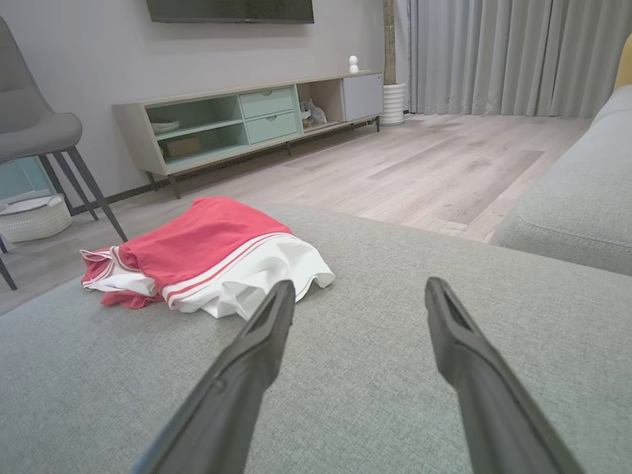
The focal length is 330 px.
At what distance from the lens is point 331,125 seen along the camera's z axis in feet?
8.643

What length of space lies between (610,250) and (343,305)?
1.221ft

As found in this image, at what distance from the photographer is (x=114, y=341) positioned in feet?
0.939

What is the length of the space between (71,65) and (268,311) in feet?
7.343

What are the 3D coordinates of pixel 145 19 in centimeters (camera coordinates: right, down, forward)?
(-92.8, -119.3, 194.5)

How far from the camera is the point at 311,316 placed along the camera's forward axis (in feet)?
0.852

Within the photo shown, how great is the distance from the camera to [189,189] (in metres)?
2.099

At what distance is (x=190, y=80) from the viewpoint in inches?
85.73

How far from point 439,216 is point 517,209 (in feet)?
2.584

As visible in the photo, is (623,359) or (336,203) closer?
(623,359)

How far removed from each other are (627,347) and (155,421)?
0.304 meters

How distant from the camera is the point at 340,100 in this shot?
2639 millimetres

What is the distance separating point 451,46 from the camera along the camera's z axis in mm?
3265

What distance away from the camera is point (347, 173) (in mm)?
1976

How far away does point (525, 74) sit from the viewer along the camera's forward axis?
2875mm

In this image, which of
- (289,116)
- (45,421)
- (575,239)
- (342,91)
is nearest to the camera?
(45,421)

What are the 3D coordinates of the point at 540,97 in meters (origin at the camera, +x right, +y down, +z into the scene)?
(2.075, -1.312, 2.850)

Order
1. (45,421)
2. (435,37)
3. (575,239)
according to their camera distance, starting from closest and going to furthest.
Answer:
(45,421), (575,239), (435,37)

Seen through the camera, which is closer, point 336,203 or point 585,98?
point 336,203

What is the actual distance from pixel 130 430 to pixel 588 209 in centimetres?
57.1

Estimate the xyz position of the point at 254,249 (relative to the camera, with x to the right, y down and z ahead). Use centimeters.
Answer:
(-5.7, 1.2, 31.4)

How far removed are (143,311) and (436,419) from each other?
27.4 centimetres

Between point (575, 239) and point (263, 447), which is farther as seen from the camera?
point (575, 239)
